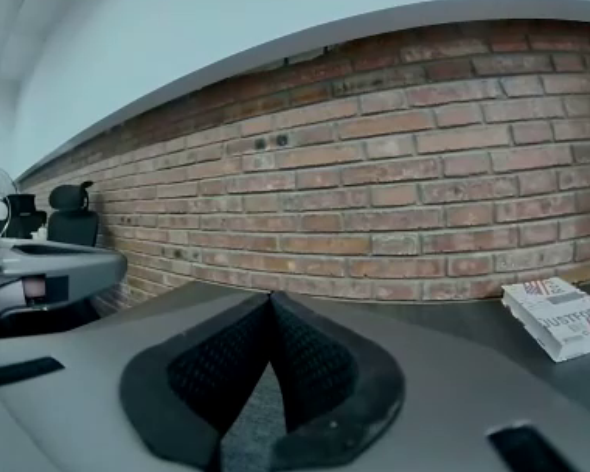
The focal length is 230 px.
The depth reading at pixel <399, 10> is 328mm.
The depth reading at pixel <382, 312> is 549mm.
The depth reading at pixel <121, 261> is 170mm.
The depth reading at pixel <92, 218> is 886mm.
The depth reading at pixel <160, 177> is 806mm.
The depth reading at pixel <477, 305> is 488mm.
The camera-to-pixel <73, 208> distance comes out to 891mm.
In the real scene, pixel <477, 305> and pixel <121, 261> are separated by 661mm, point to point.
